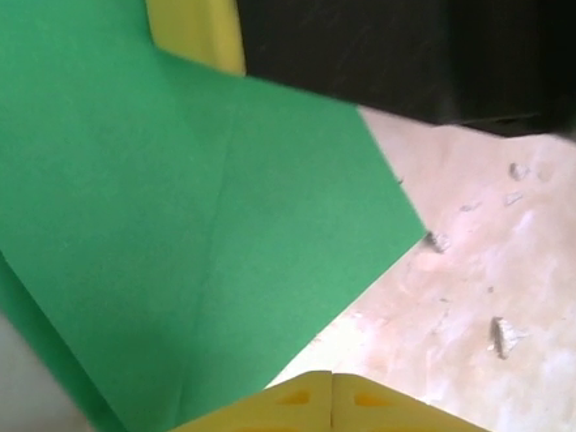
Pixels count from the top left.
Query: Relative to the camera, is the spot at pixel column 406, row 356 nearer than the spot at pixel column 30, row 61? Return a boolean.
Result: false
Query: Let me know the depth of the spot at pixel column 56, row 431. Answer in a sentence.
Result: The spot at pixel column 56, row 431 lies at roughly 99 mm from the camera.
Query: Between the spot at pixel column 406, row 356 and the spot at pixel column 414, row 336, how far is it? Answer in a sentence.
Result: distance from the spot at pixel column 414, row 336 to the spot at pixel column 406, row 356 is roughly 6 mm
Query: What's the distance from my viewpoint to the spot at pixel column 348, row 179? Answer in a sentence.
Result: From the viewpoint of this photo, the spot at pixel column 348, row 179 is 137 mm away.
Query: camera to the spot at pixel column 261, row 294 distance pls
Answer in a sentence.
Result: From where the picture was taken, the spot at pixel column 261, row 294 is about 122 mm away.
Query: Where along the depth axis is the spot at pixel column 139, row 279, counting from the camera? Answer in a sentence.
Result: The z-distance from the camera to the spot at pixel column 139, row 279 is 109 mm.
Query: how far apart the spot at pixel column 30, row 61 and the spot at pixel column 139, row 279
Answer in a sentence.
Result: A string stretched from the spot at pixel column 30, row 61 to the spot at pixel column 139, row 279 would measure 47 mm.
